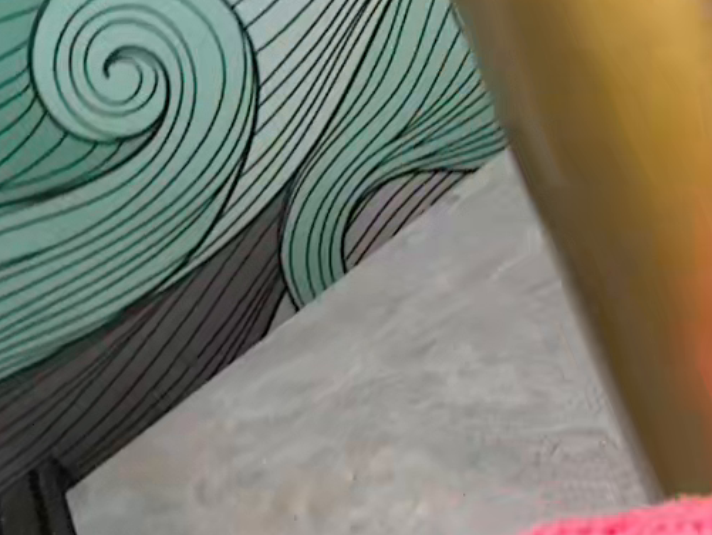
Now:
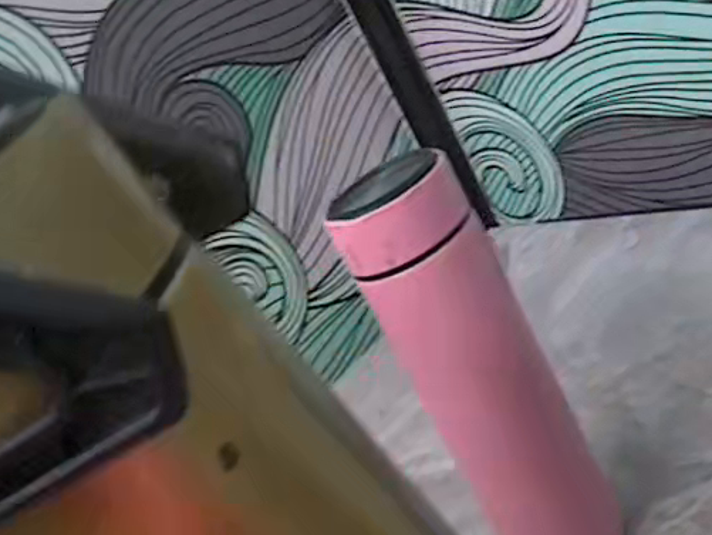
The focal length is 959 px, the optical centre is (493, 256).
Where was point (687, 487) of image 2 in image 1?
out of view
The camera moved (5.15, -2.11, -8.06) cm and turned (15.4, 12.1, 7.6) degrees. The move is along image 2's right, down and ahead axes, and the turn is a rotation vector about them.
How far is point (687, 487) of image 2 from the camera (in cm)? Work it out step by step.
In image 1: out of view, so can't triangulate
Estimated depth: about 53.2 cm
